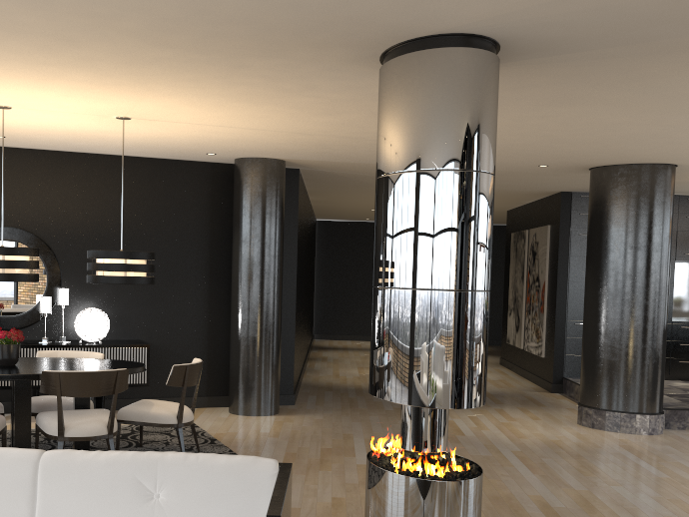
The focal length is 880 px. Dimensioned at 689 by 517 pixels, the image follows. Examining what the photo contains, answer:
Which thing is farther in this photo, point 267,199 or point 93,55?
point 267,199

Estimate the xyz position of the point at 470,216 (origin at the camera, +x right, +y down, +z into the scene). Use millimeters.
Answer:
(622, -206, 4396)

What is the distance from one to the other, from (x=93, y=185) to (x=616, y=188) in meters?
5.42

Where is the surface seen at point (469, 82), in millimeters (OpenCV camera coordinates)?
(609, -855, 4396)

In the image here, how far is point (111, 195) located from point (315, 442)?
3.53m

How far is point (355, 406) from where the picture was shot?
1019cm

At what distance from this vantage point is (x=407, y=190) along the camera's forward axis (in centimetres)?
450

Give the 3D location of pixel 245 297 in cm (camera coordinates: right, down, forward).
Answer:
(-105, 42, 931)

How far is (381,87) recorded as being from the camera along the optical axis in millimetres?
4798

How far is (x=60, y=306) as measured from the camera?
9162 millimetres

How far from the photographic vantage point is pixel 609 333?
359 inches

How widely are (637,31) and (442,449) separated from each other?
87.9 inches

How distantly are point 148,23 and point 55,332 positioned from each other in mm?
5558

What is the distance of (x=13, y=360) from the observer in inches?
262

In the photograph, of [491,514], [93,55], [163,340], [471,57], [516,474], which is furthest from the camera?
[163,340]

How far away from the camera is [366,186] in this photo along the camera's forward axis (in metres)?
12.1

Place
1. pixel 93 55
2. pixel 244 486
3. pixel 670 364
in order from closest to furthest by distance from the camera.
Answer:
pixel 244 486 < pixel 93 55 < pixel 670 364

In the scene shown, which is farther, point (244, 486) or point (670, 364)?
point (670, 364)

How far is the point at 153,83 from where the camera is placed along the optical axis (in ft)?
18.8

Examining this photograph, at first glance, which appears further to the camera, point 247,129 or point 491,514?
point 247,129

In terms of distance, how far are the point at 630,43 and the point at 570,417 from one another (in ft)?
20.3

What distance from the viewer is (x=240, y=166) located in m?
9.39

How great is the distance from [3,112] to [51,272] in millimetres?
2743
